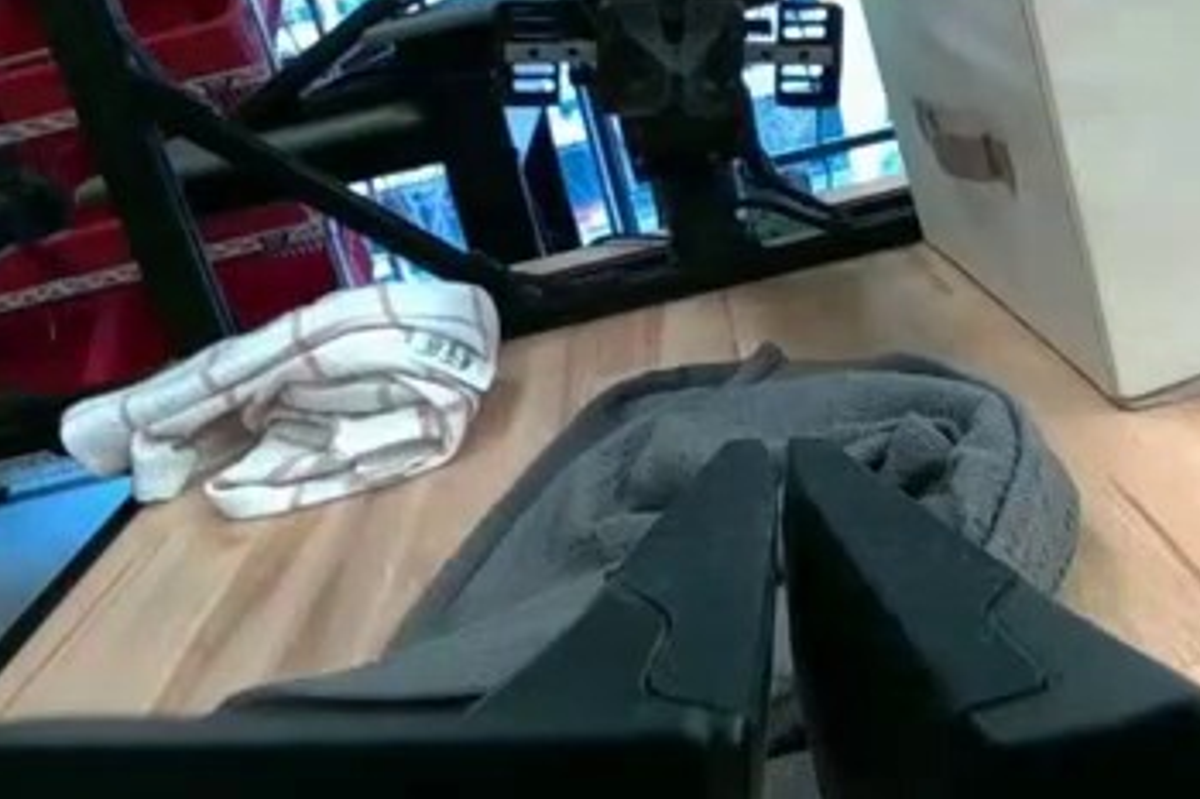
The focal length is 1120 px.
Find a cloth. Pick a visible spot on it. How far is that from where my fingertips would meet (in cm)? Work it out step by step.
Where the fingertips would meet: pixel (786, 493), depth ~ 10.9 cm
Cloth: pixel (317, 406), depth ~ 63.1 cm
Forward = object depth - fingertip depth = 63.1 - 10.9 = 52.2 cm
Right of the fingertips ~ -21.6 cm
Down from the fingertips ~ 4.0 cm
Straight-line distance = sqrt(forward**2 + right**2 + down**2) = sqrt(52.2**2 + (-21.6)**2 + 4.0**2) = 56.6 cm
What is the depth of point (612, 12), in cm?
54.7
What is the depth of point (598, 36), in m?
0.558
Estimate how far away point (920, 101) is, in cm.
61.5
